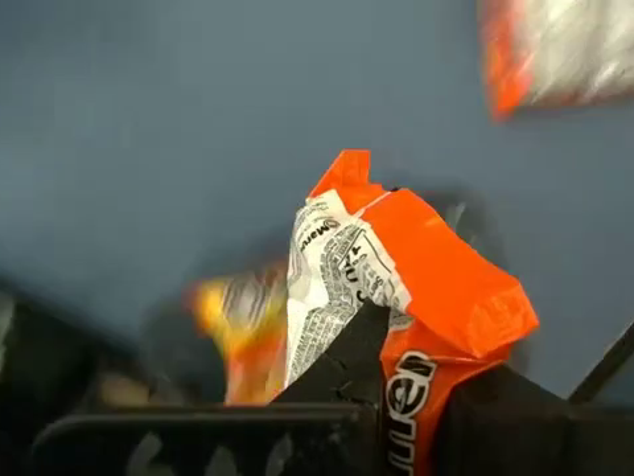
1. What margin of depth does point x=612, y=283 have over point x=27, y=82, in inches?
2.0 in
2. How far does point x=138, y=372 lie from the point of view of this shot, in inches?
12.5 in
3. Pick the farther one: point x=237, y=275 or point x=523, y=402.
point x=237, y=275
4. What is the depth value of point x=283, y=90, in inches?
10.8 in
